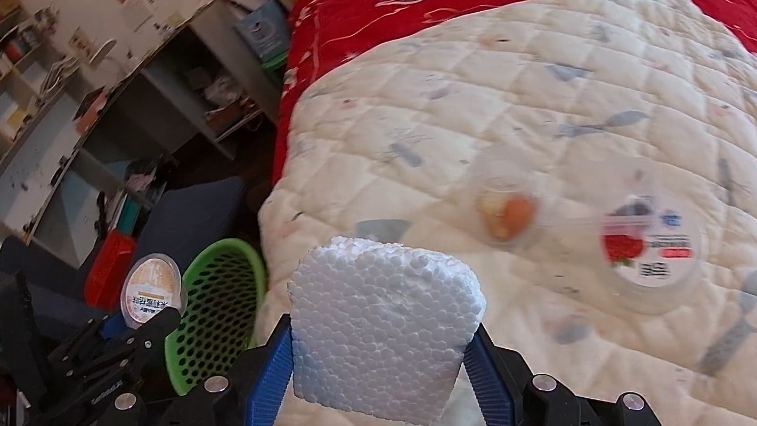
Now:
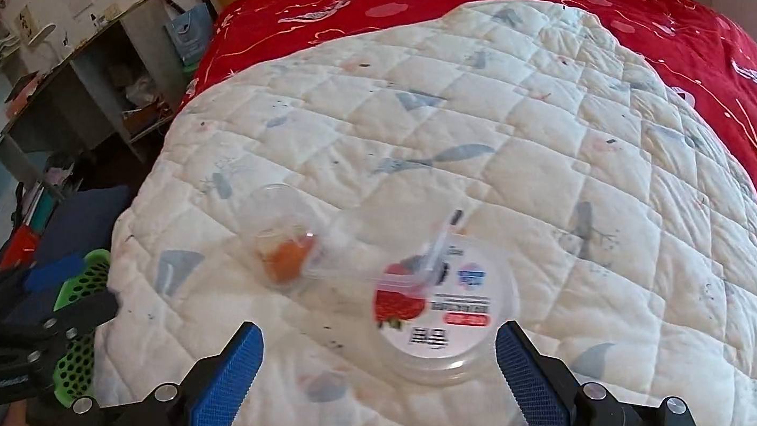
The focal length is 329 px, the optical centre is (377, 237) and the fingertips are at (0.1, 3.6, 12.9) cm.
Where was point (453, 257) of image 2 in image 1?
[652, 204]
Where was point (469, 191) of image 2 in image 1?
[641, 151]
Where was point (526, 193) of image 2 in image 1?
[681, 153]
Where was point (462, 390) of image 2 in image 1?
[677, 314]
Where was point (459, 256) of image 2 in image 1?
[656, 204]
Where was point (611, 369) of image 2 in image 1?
out of view
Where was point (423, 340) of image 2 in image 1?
[650, 273]
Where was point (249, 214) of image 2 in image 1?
[451, 178]
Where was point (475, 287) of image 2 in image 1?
[676, 227]
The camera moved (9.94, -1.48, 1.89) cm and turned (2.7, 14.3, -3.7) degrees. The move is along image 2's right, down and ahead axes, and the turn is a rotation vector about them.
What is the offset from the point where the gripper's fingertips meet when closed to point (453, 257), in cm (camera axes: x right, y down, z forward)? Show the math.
In image 1: (652, 204)
Lens distortion: too large to triangulate
Depth ~ 19.1 cm
Right of the camera = (x - centre x) * depth / focal length = (453 - 377) * 19.1 / 329 = 4.4 cm
Down from the camera = (y - centre y) * depth / focal length = (257 - 237) * 19.1 / 329 = 1.2 cm
Offset = (right, down, depth) - fingertips = (4.4, 1.2, 19.1) - (0.1, 3.6, 12.9) = (4.3, -2.4, 6.2) cm
Is that point where the fingertips would close? no
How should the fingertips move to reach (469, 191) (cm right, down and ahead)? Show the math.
In image 1: (641, 151)
Lens distortion: too large to triangulate
Depth ~ 23.5 cm
Right of the camera ~ 6.8 cm
Down from the camera ~ -3.5 cm
Offset = (right, down, depth) - fingertips = (6.8, -3.5, 23.5) - (0.1, 3.6, 12.9) = (6.7, -7.1, 10.6) cm
Is that point where the fingertips would close? no
